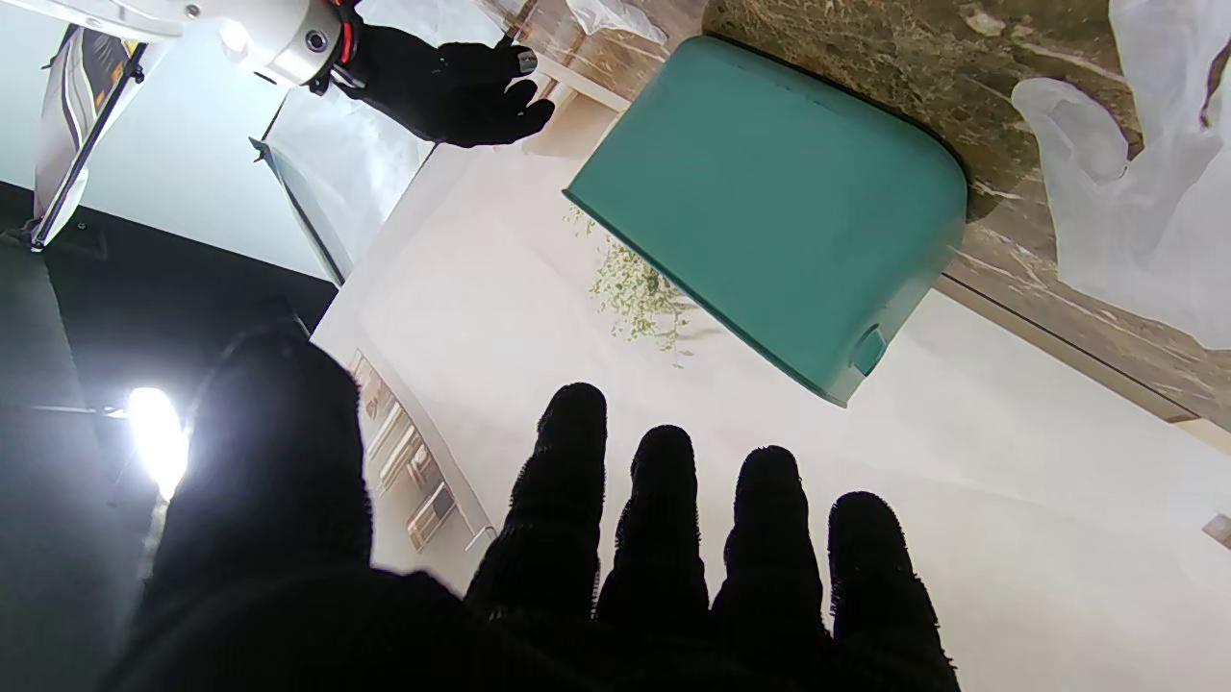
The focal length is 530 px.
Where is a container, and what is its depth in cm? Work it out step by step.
Pixel: (770, 213)
Endpoints: (699, 304), (859, 93)
Apparent span = √((859 - 699)² + (304 - 93)²) = 265 px
Actual span ≈ 14.8 cm
Depth = focal length · actual span / apparent span = 530 · 14.8 / 265 = 29.6 cm
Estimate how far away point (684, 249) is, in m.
0.32
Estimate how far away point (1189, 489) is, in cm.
42.1
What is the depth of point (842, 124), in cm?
29.4
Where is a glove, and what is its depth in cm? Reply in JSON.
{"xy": [1144, 213], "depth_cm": 19.3}
